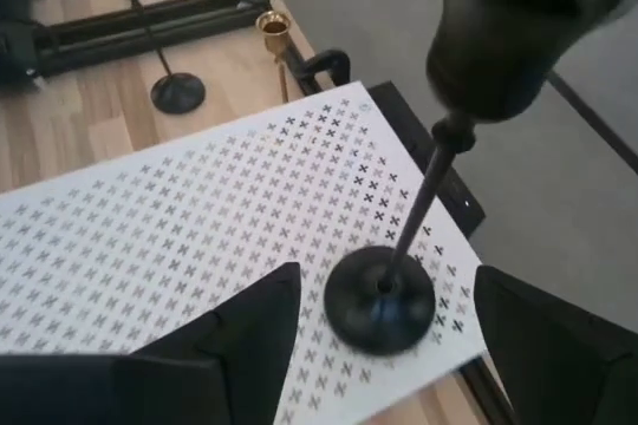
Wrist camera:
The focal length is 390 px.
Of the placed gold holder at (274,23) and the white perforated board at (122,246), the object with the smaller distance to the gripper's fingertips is the white perforated board.
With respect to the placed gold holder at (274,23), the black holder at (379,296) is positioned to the right in the frame.
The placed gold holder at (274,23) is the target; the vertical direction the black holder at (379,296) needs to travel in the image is up.
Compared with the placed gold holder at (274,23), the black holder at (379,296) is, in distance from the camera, closer.
